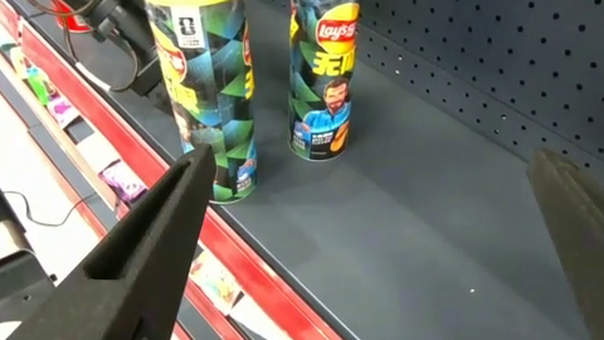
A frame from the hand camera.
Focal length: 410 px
Q1. From the camera's point of view, which is nearer: the point at (452, 1) or the point at (196, 200)? Return JSON.
A1. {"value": "point at (196, 200)"}

Q2. From the camera's point of view, which is nearer: the point at (463, 329) or the point at (186, 243)? Return JSON.
A2. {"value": "point at (186, 243)"}

Q3. From the camera's point of view, which is nearer: the point at (337, 265) or the point at (126, 304)? Return JSON.
A3. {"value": "point at (126, 304)"}

Q4. Depth reading at the point at (394, 285) (centimetres)? Roughly is fine. Return JSON.
A4. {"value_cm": 35}

Q5. Now find how far the point at (126, 304) is from the point at (186, 243). Use centimetres. Roughly is fine. Return JSON.
A5. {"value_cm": 3}

